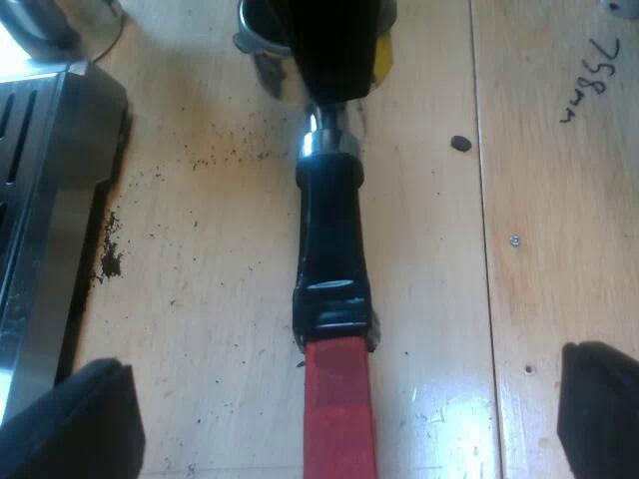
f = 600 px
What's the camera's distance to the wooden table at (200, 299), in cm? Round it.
36
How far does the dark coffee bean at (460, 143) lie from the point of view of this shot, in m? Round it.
0.37
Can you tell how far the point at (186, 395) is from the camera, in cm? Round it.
34
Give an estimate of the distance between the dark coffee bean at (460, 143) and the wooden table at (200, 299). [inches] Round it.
7
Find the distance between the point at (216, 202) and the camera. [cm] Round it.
39
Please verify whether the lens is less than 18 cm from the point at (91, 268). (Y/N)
N
